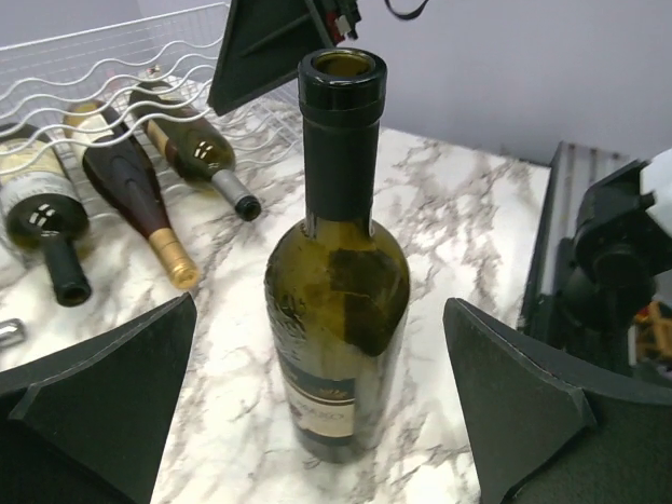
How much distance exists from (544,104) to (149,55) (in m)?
0.708

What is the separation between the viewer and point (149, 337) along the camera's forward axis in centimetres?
11.4

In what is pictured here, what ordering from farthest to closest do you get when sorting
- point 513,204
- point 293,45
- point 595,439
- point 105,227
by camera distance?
point 513,204 > point 105,227 > point 293,45 > point 595,439

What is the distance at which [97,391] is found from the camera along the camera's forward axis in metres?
0.089

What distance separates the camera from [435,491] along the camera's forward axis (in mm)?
313

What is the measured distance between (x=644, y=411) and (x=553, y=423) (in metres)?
0.024

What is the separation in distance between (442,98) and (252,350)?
18.72 inches

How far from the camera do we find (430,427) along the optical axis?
0.345 m

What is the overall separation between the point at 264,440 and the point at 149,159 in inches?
14.23

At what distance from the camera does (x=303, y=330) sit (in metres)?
0.193

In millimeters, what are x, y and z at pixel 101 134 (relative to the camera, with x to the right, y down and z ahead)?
(-276, -138, 495)

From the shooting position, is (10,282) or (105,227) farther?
(105,227)

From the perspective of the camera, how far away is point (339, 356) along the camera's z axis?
0.202 metres

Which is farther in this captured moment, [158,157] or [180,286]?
[158,157]

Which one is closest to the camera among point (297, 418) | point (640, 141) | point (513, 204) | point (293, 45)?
point (293, 45)

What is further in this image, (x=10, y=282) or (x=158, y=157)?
(x=158, y=157)

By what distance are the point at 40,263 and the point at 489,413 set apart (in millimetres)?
510

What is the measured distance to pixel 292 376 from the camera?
0.766 ft

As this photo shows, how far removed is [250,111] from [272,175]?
0.176 metres

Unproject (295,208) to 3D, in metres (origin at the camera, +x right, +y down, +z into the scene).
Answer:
(-0.051, -0.054, 0.528)

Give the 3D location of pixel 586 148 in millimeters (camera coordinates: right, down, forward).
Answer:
(365, -151, 610)

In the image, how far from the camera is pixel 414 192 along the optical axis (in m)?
0.551

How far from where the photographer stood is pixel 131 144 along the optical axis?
19.79 inches
